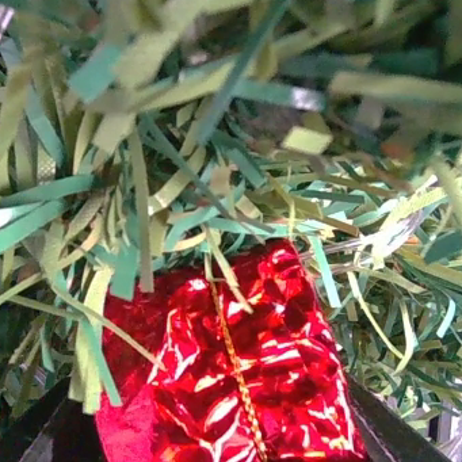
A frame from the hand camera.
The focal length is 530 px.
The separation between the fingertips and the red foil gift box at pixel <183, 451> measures 20 mm.
